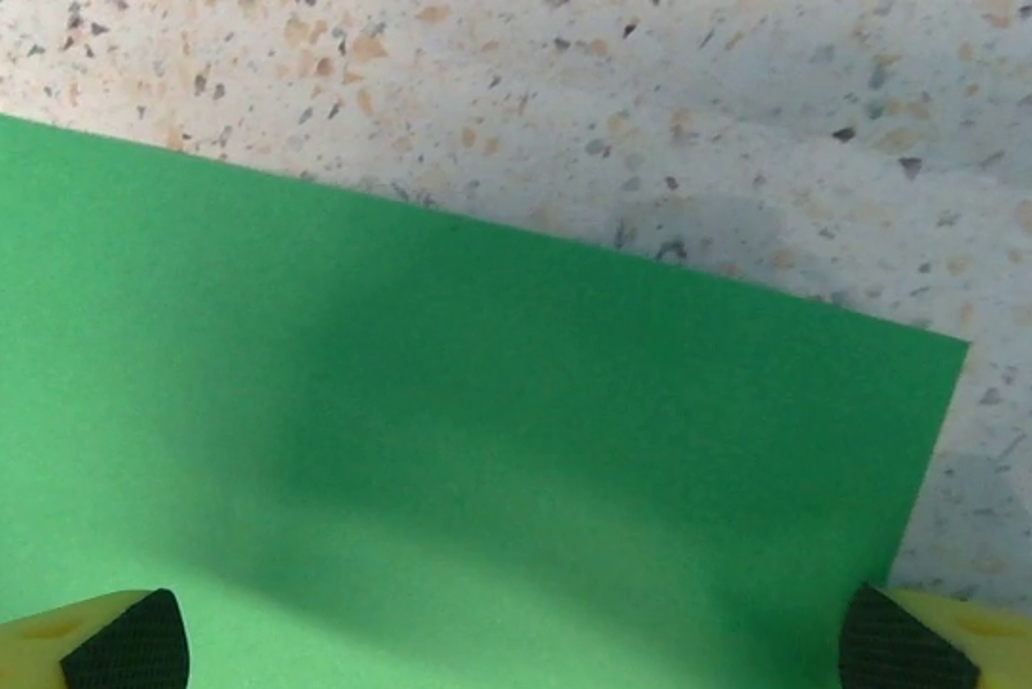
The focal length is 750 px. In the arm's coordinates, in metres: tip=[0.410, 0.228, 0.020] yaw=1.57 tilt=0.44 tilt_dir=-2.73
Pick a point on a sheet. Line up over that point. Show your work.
Sheet: pixel (422, 458)
Where the gripper would land: (523, 599)
Gap right in the picture ≈ -0.014 m
Gap up in the picture ≈ 0.020 m
Picture right, in the arm's axes = (cos(yaw), sin(yaw)) = (cos(1.57), sin(1.57)) = (0.001, 1.000)
Picture up, in the arm's axes = (-sin(yaw), cos(yaw)) = (-1.000, 0.001)
Move = gap right × picture right + gap up × picture up = -0.014 × (0.001, 1.000) + 0.020 × (-1.000, 0.001) = (-0.020, -0.014) m
New position = tip + move = (0.410, 0.228) + (-0.020, -0.014) = (0.390, 0.214) m
Distance to move = √((-0.020)² + (-0.014)²) = 0.024 m
Already lined up (within 0.02 m)? 0.024 ≥ 0.02, so no
